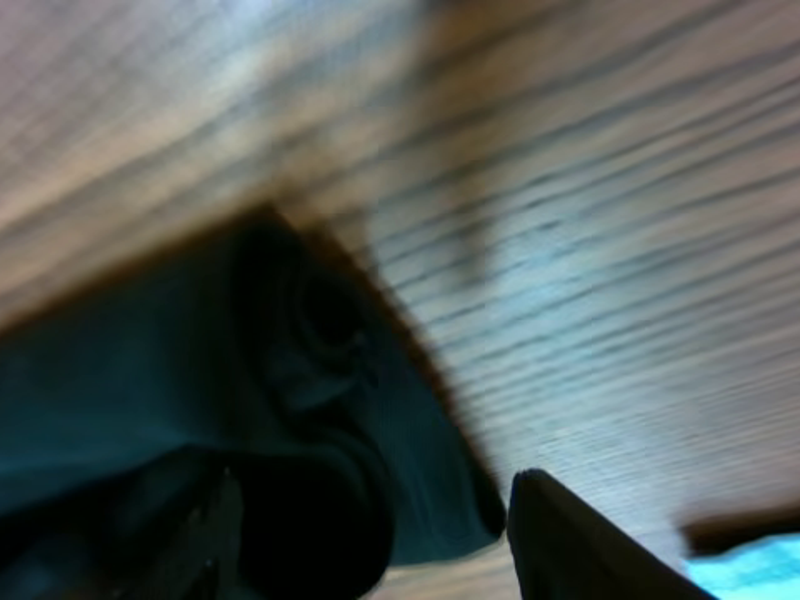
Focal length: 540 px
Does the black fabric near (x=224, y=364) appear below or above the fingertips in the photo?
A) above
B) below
A)
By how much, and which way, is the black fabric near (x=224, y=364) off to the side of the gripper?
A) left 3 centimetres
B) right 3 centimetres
A)
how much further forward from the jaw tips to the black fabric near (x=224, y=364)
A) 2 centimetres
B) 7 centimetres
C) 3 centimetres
C)
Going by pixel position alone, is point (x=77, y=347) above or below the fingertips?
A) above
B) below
A)
